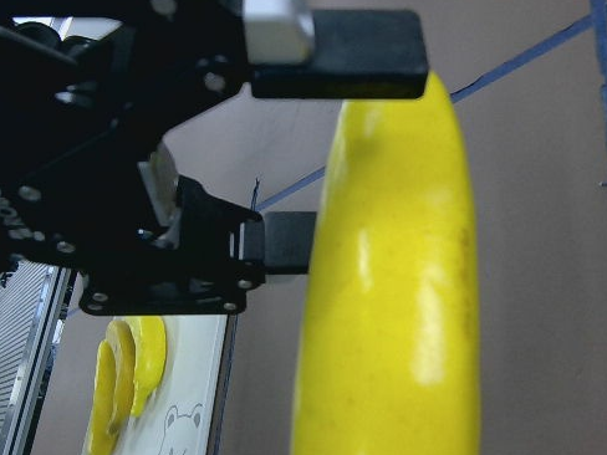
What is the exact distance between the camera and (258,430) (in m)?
0.495

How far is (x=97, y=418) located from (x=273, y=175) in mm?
418

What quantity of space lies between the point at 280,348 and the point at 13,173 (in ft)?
1.286

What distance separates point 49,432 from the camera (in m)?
1.073

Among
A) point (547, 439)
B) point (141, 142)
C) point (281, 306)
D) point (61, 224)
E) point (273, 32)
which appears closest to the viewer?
point (273, 32)

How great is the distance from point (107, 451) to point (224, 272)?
656mm

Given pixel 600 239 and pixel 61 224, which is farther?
pixel 600 239

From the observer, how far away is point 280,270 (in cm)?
21.8

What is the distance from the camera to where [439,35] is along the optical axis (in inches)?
17.99

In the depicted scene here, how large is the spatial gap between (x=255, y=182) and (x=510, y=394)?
1.374ft

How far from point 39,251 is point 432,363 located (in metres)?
0.121

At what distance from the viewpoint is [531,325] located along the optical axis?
0.307 metres

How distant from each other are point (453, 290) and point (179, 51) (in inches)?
2.93

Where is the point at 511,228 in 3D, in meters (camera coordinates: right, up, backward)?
(0.124, 0.000, -0.339)

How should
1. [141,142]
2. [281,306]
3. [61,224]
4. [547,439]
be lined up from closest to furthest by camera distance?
[141,142] < [61,224] < [547,439] < [281,306]

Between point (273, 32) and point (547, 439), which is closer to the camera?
point (273, 32)

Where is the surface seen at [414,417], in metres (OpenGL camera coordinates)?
(0.022, -0.037, -0.112)

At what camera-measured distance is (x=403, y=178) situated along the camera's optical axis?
0.137 metres

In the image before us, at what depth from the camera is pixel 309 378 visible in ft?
0.415

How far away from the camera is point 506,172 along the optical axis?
0.355 metres

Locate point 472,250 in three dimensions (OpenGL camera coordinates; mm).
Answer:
(39, -5, -133)

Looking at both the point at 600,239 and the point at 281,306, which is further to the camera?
the point at 281,306

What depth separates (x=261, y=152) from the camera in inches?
26.52
